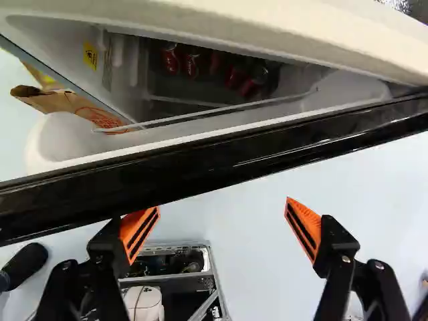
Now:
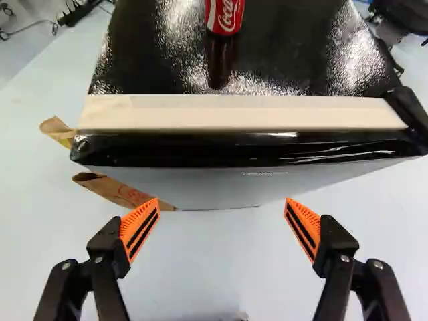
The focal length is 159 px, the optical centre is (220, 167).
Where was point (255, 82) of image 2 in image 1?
out of view
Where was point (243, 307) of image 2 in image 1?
[208, 237]
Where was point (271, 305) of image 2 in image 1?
[233, 236]
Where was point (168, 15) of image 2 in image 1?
out of view
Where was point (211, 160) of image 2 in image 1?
moved
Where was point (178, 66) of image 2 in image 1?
out of view
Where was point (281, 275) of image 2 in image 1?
[246, 215]
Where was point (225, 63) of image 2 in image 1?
out of view
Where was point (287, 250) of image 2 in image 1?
[256, 196]
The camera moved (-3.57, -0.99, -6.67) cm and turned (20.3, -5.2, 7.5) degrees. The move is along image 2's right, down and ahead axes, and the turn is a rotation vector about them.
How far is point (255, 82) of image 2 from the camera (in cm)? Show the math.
In image 1: out of view, so can't triangulate
Depth by eye ≈ 22.2 cm
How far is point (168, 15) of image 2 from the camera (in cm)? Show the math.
In image 1: out of view, so can't triangulate
Depth by eye ≈ 25.3 cm
